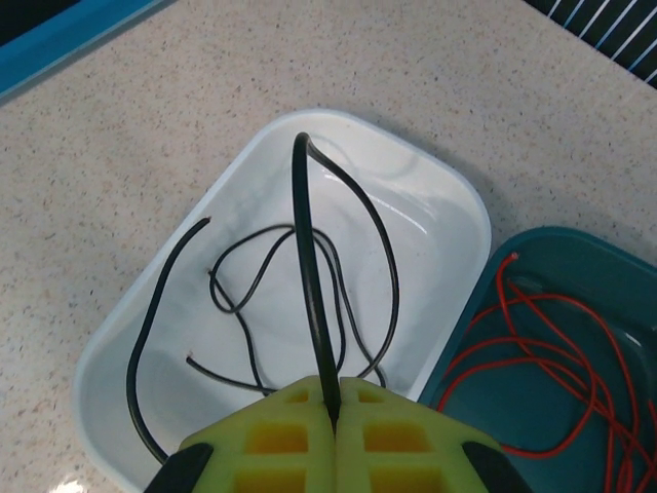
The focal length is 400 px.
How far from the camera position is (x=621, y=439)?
255 millimetres

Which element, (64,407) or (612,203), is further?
(612,203)

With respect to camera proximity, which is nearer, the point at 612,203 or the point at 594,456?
the point at 594,456

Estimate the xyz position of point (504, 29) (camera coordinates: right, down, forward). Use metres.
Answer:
(0.168, -0.213, 0.383)

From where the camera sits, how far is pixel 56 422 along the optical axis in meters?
0.256

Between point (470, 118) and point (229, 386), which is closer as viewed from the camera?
point (229, 386)

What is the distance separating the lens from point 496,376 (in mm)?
271

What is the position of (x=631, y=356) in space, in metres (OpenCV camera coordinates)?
(0.209, 0.074, 0.275)

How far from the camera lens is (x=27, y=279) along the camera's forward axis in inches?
11.29

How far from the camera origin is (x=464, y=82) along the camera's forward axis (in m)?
0.360

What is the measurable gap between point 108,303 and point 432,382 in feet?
0.740

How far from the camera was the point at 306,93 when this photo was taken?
0.350 m

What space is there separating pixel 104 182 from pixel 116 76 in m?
0.106

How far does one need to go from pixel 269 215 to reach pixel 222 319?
0.084 metres

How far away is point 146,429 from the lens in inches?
9.02

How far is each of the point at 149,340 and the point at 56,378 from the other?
0.246ft

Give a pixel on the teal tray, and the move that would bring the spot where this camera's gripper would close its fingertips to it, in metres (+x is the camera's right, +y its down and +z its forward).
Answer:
[575, 247], offset (0.149, -0.037, 0.152)

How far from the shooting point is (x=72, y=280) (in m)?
0.288
